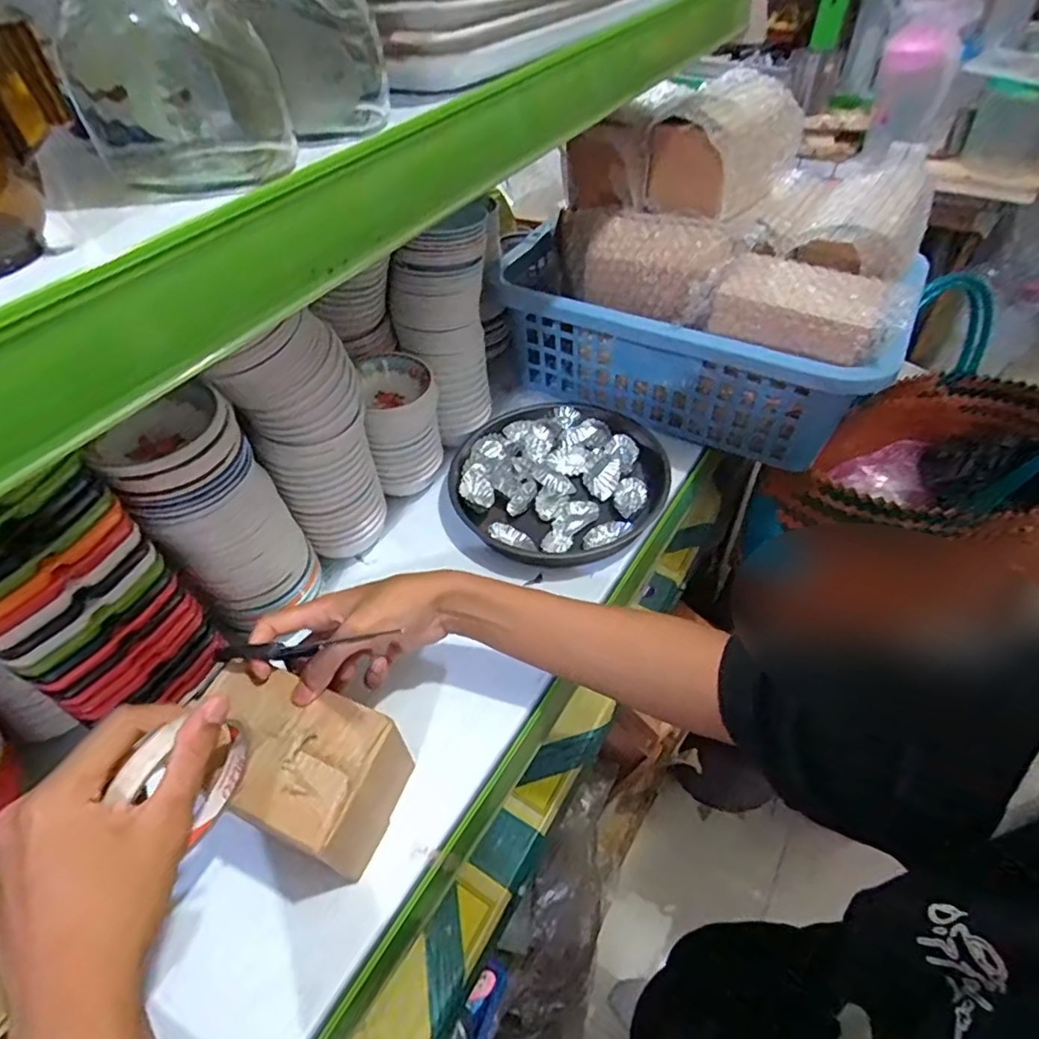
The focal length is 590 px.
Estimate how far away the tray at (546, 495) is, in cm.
61.4
